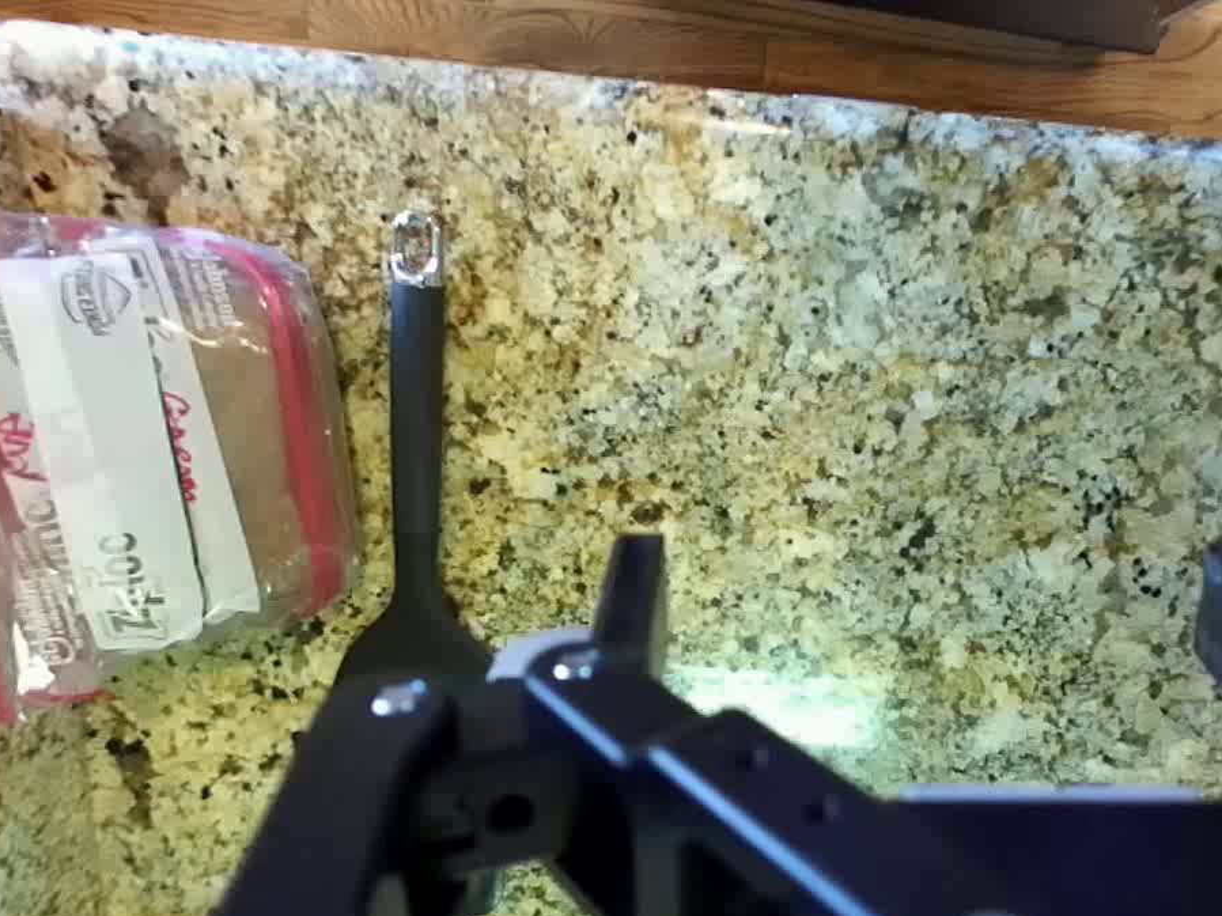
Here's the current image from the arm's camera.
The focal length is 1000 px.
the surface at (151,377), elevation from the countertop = 7.4 cm
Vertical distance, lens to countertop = 43.9 cm
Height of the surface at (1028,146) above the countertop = 0.0 cm
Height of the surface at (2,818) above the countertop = 5.6 cm
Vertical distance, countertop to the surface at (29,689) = 8.7 cm
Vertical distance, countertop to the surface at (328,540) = 2.8 cm
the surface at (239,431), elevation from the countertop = 5.6 cm
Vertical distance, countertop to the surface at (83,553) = 8.7 cm
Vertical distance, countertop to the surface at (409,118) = 0.0 cm
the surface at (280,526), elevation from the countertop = 4.6 cm
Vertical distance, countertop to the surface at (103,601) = 8.3 cm
